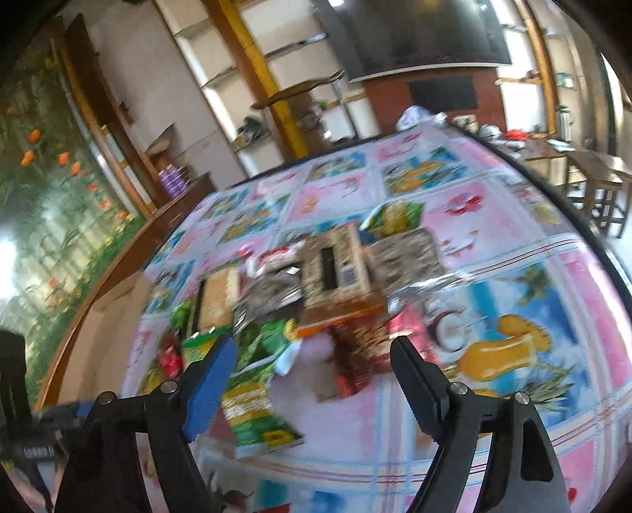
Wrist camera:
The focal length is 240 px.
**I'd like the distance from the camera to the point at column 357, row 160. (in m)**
Around 0.461 metres

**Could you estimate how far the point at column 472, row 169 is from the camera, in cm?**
Around 25.7 centimetres

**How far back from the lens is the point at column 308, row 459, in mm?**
Around 121 millimetres

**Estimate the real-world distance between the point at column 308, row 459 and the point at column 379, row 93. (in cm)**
Around 168.8 centimetres

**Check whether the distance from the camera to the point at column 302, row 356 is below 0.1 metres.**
No

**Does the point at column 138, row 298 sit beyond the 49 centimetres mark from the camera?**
No

